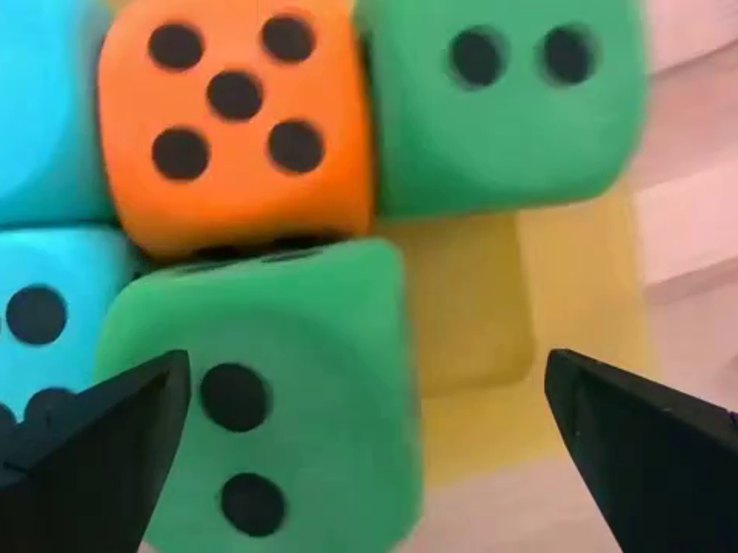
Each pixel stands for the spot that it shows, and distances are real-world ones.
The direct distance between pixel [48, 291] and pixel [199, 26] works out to 8.3 centimetres.
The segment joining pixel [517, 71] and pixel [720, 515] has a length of 11.7 centimetres.
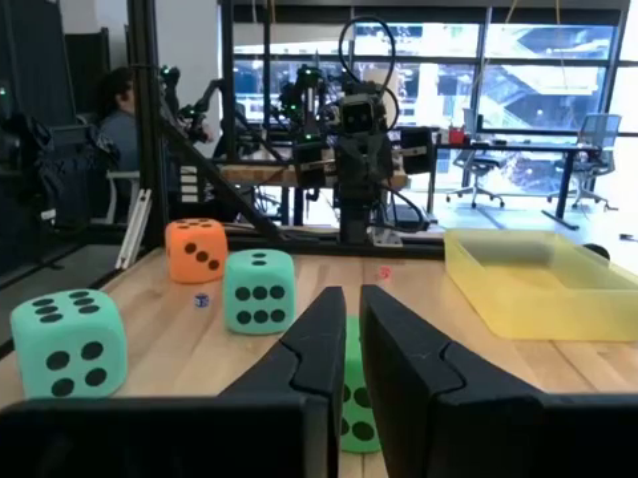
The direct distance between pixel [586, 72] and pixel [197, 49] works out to 374.8 centimetres.
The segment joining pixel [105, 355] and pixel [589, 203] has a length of 541.1 centimetres.
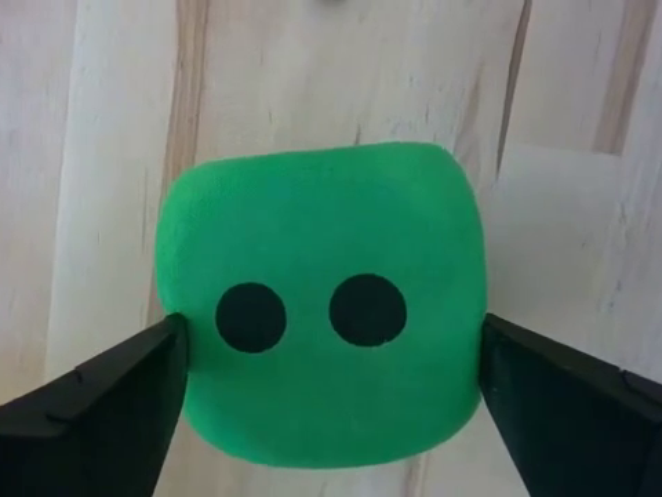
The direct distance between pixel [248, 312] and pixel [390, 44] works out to 12.4 centimetres.
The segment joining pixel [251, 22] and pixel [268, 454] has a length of 15.4 centimetres.
